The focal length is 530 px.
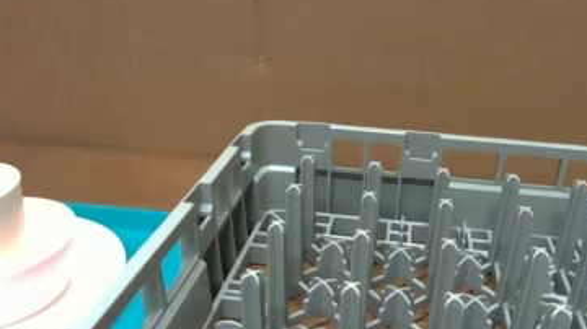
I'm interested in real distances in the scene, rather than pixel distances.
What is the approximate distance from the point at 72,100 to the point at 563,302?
0.580 metres

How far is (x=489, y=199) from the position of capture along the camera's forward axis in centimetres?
43.2

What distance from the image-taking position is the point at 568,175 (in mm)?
464

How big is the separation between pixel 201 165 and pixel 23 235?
278mm

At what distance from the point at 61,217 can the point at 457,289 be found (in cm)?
30.5

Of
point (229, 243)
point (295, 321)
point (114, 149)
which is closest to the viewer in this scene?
point (295, 321)

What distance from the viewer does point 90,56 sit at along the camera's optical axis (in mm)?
640

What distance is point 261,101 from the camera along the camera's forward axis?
0.619m

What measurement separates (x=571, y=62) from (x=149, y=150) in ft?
1.627

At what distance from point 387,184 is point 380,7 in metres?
0.201

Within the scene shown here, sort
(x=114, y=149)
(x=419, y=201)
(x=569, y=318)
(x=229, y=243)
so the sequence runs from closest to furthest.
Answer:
(x=569, y=318)
(x=229, y=243)
(x=419, y=201)
(x=114, y=149)

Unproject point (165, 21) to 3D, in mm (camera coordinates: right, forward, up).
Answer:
(-138, 604, 156)

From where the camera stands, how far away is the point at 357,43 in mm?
569

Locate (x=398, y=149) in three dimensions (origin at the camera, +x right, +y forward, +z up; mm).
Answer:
(95, 469, 14)

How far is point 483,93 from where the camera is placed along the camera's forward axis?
562 millimetres

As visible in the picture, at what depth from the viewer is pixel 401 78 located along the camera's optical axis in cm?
57.4

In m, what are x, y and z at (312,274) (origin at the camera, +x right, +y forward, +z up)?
(0.015, 0.408, -0.086)

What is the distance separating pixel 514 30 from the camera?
0.530m

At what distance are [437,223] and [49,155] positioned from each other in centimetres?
48.1

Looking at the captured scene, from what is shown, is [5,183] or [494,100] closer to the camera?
[5,183]

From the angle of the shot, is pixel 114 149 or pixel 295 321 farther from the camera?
pixel 114 149

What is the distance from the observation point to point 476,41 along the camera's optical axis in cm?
54.2

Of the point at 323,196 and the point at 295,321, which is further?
the point at 323,196
